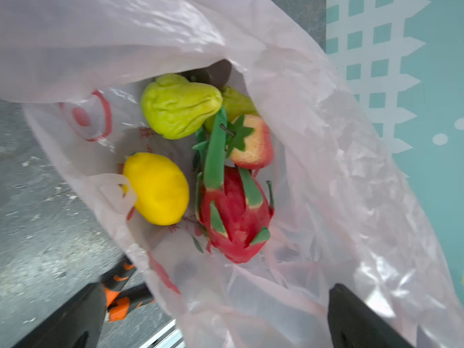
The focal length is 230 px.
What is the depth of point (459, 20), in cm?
36.9
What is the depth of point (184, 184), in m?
0.25
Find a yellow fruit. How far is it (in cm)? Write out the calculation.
Pixel: (159, 182)
Edge pixels: (146, 152), (171, 224)
Apparent size = √((171 - 146)² + (224 - 152)²) = 76 px
Physical size ≈ 7.6 cm
Depth = focal length × physical size / apparent size = 230 × 7.6 / 76 = 23.0 cm
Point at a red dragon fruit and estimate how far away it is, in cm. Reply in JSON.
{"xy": [235, 211], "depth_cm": 26.7}
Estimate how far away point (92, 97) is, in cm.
22.5
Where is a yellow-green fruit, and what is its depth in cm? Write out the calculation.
Pixel: (179, 102)
Edge pixels: (151, 127), (199, 83)
Apparent size = √((199 - 151)² + (127 - 83)²) = 65 px
Physical size ≈ 6.6 cm
Depth = focal length × physical size / apparent size = 230 × 6.6 / 65 = 23.4 cm
